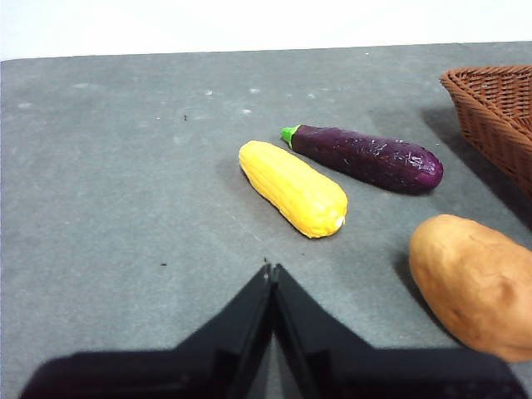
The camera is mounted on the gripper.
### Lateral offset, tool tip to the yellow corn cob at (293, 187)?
From here, 1.6 centimeters to the right.

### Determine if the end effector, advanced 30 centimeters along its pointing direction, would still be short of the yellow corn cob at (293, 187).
no

